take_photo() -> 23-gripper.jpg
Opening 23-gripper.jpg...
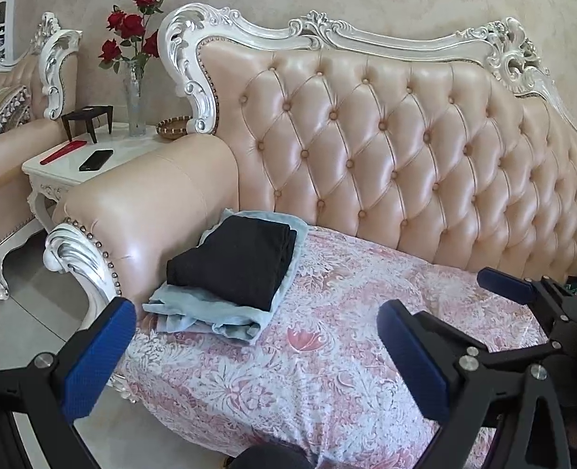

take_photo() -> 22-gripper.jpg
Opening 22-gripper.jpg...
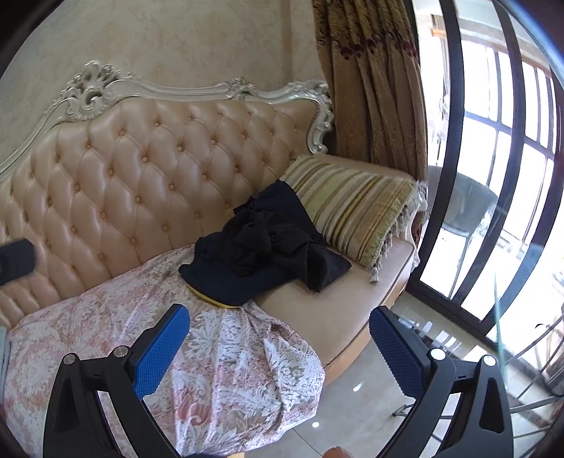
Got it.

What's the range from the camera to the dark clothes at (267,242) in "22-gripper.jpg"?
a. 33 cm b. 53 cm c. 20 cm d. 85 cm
b.
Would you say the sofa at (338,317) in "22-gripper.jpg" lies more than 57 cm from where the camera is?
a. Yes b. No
b.
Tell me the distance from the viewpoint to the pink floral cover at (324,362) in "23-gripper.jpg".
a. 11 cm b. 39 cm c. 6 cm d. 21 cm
b.
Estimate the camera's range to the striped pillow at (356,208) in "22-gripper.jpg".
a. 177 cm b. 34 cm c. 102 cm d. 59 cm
d.
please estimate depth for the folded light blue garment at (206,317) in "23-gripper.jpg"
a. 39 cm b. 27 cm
a.
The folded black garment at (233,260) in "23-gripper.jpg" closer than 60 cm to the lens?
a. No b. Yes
b.
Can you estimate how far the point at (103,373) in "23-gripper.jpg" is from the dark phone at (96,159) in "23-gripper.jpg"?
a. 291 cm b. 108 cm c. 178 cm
b.
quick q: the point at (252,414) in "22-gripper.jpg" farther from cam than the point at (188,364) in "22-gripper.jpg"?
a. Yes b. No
b.
